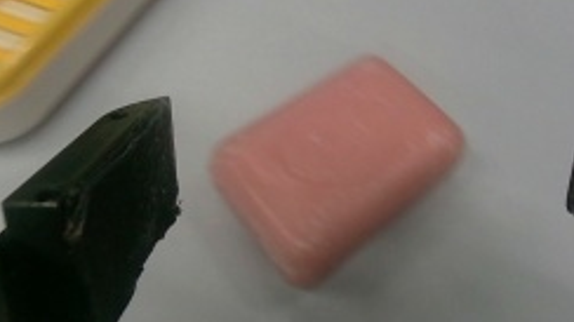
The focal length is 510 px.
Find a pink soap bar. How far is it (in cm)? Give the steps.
Pixel: (335, 163)
Opposite edges: (253, 227), (416, 88)
Apparent size = sqrt((416 - 253)^2 + (227 - 88)^2) = 214 px
Physical size ≈ 7.5 cm
Depth = focal length * physical size / apparent size = 510 * 7.5 / 214 = 17.9 cm
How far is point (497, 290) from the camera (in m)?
0.172
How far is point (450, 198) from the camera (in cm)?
19.2
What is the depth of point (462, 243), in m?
0.182
